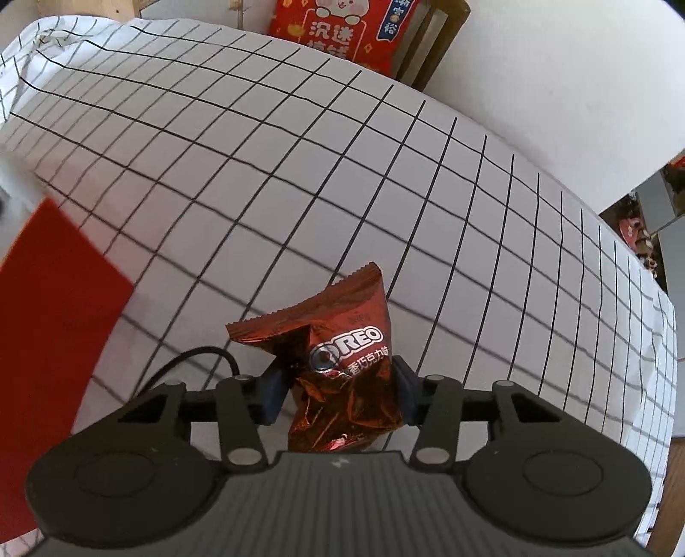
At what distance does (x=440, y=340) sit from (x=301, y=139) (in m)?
0.191

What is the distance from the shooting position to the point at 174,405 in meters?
0.077

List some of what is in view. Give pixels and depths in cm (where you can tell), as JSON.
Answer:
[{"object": "crumpled brown Oreo packet", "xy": [342, 377], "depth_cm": 12.8}, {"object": "flat red box", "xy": [46, 325]}, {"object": "big red snack bag", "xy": [342, 30], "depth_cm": 60.3}]

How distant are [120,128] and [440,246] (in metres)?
0.300

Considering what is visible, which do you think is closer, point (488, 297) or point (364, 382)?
point (364, 382)

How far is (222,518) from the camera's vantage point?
0.042 m

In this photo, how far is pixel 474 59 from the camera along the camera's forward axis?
68.0cm

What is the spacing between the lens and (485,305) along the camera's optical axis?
22.8 cm

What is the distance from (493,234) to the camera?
0.253 metres

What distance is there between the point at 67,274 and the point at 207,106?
0.666ft

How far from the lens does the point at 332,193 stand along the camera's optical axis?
0.232 meters

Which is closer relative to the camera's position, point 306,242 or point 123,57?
point 306,242

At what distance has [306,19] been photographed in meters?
0.589

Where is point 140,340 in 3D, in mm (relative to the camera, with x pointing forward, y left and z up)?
(171, 125, -34)

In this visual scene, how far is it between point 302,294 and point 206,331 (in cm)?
6.5

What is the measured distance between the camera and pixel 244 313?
19.1cm

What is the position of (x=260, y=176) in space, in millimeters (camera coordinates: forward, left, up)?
(225, 59, 81)

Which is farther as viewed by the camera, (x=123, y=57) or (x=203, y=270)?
(x=123, y=57)
